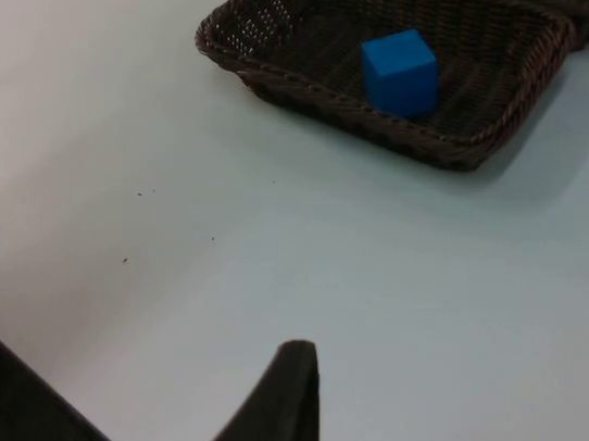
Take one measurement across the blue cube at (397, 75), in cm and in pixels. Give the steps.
Physical size ≈ 6.3 cm
Edge pixels: (365, 83), (437, 67)
Size in pixels = √((437 - 365)² + (83 - 67)²) = 74 px
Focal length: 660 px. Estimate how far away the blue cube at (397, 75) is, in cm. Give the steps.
Depth = focal length · physical size / size in pixels = 660 · 6.3 / 74 = 56.2 cm
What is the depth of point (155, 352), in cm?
44.2
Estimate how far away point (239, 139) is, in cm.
57.7
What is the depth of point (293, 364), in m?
0.10
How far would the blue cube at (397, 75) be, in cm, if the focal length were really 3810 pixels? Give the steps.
Depth = focal length · physical size / size in pixels = 3810 · 6.3 / 74 = 324.4 cm
